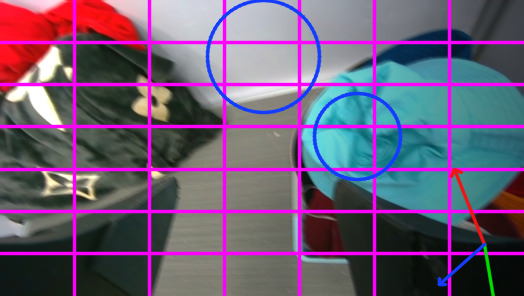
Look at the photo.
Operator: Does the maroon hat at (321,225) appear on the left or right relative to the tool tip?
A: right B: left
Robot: A: right
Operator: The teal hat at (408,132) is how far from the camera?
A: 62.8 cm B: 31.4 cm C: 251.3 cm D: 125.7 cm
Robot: B: 31.4 cm
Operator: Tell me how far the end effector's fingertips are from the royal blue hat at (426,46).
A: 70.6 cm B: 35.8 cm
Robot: B: 35.8 cm
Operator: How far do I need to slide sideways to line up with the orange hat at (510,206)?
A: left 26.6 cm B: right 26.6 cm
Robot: B: right 26.6 cm
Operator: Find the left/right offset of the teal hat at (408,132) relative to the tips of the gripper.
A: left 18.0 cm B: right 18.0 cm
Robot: B: right 18.0 cm
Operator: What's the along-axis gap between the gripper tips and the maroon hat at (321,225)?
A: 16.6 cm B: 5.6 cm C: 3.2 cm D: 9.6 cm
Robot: D: 9.6 cm
